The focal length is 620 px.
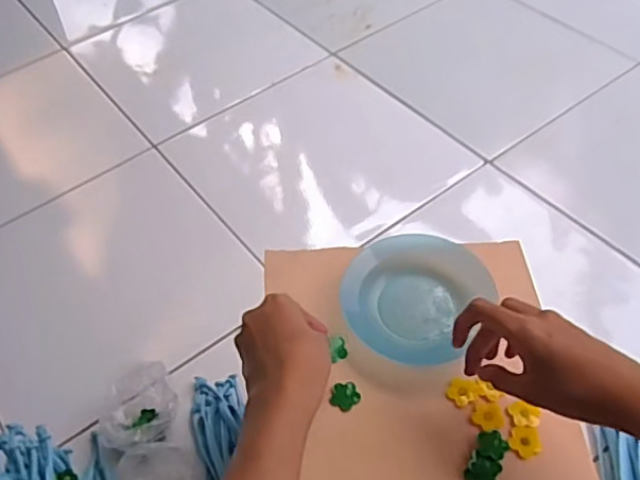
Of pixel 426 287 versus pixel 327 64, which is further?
pixel 327 64

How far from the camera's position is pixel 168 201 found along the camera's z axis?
0.95 metres

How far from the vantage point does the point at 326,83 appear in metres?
1.12

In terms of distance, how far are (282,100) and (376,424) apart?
75.8 cm

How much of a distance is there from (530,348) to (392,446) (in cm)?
14.0

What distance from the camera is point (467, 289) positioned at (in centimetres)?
53.8

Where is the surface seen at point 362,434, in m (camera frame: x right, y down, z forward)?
(0.033, 0.151, 0.481)

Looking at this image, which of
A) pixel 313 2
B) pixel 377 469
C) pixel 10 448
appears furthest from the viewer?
pixel 313 2

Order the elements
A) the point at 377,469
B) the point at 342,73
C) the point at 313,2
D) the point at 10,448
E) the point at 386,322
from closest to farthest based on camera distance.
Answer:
the point at 377,469, the point at 386,322, the point at 10,448, the point at 342,73, the point at 313,2

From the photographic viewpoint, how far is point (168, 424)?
71.5 centimetres

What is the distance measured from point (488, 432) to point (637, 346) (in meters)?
0.42

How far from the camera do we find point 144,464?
665 mm

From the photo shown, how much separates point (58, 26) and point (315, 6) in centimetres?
73.2

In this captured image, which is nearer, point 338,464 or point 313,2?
point 338,464

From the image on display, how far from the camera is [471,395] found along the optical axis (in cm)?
49.2

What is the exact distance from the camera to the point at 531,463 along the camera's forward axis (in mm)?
458

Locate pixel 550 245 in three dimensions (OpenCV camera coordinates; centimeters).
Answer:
(31.1, 0.8, 84.8)

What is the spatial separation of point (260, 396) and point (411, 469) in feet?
0.52

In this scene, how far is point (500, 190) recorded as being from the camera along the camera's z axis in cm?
90.9

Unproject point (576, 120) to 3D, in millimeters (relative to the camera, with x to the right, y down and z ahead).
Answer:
(634, -295, 1550)

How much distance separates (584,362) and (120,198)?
75.0 centimetres

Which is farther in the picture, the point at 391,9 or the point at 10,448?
the point at 391,9

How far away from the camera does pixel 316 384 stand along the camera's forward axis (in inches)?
14.62
